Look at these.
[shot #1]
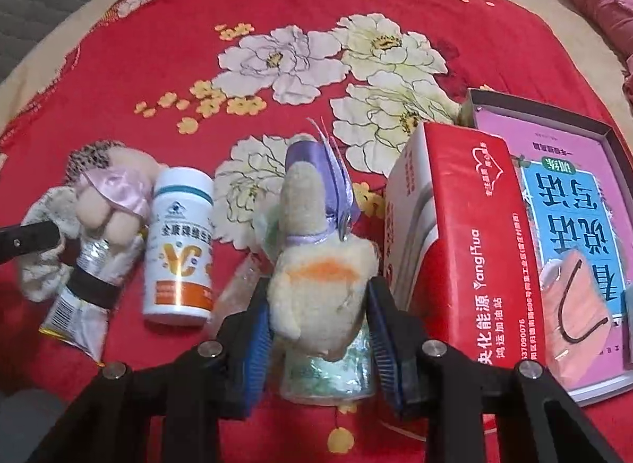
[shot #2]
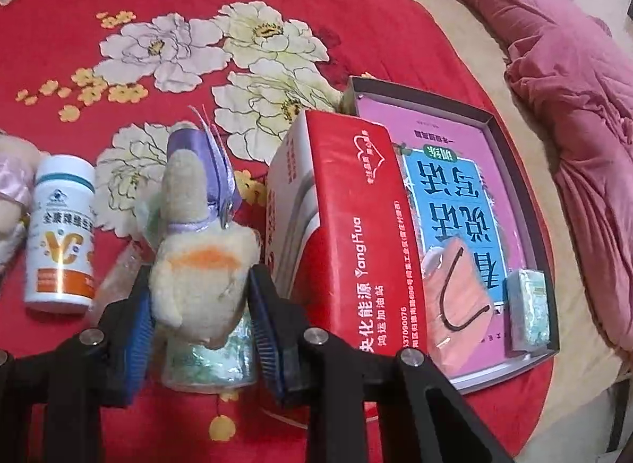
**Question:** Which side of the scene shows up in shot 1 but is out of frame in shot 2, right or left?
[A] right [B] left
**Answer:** [B]

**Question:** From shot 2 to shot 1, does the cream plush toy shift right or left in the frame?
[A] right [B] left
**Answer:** [A]

